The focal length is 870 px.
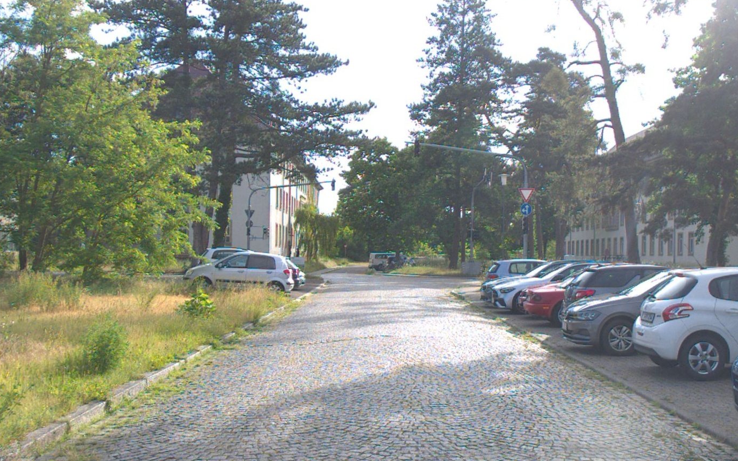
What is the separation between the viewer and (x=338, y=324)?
759 inches

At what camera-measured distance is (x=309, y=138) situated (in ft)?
151

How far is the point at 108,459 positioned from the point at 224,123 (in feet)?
134

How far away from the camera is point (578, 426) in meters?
8.05

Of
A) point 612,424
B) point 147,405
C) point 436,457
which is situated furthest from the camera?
point 147,405

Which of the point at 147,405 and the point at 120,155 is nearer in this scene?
the point at 147,405

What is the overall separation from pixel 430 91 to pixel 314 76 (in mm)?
27090

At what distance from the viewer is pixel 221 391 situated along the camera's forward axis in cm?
992

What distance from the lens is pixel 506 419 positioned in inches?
324

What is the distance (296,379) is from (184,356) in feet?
7.74

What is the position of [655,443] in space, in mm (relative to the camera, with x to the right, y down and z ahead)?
(2500, 1770, 7492)

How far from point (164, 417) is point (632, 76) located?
4340 centimetres

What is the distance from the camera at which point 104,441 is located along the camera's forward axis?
7555 millimetres

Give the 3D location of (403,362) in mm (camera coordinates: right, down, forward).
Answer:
(504, 1817, 12481)

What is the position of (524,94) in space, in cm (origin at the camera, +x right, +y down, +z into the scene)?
(1234, -1026, 6896)

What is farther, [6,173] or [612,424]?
[6,173]

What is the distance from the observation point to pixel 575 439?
25.0 feet

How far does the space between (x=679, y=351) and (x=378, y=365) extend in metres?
4.14

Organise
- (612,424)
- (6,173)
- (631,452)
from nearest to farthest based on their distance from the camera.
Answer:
(631,452), (612,424), (6,173)

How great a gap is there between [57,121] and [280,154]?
74.0 feet

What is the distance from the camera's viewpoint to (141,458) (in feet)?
22.5

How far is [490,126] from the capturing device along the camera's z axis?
242ft
